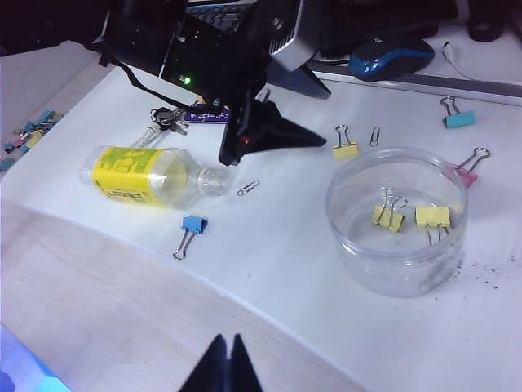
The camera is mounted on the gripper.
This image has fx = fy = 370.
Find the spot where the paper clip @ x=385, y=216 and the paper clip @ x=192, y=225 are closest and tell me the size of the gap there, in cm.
16.9 centimetres.
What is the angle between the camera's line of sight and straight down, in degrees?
41°.
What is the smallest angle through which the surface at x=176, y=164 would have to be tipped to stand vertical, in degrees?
60°.
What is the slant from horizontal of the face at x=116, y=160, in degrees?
4°.
